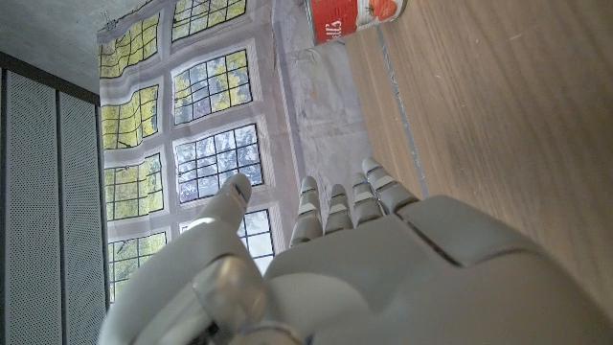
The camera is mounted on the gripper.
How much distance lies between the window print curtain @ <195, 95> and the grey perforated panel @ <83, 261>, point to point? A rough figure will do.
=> 1171 millimeters.
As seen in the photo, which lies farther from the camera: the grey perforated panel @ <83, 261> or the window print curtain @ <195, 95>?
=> The grey perforated panel.
